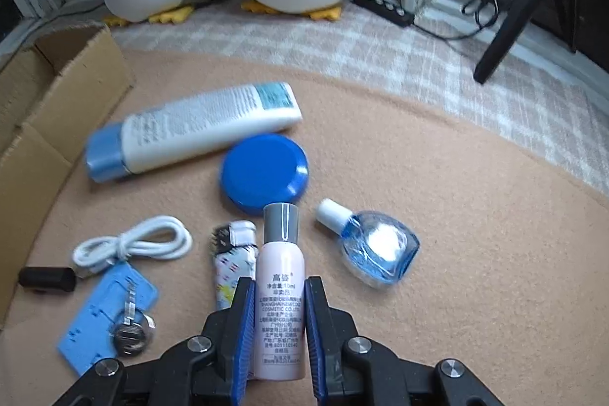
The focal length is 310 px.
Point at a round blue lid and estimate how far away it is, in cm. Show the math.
Position in the image: (264, 172)
Edges: (221, 188), (306, 157)
Size in pixels = sqrt((306 - 221)^2 + (188 - 157)^2) = 90 px
True size: about 5.1 cm
Depth = focal length * true size / size in pixels = 310 * 5.1 / 90 = 17.6 cm
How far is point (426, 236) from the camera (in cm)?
15.6
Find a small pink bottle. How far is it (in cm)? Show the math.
Position in the image: (281, 294)
Edges: (256, 291), (304, 292)
Size in pixels = sqrt((304 - 256)^2 + (292 - 291)^2) = 48 px
True size: about 1.8 cm
Depth = focal length * true size / size in pixels = 310 * 1.8 / 48 = 11.6 cm
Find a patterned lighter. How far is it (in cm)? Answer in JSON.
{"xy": [231, 265], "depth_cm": 15.1}
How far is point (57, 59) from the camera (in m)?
0.251
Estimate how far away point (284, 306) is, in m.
0.108
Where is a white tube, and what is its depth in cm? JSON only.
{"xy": [198, 129], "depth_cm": 17.5}
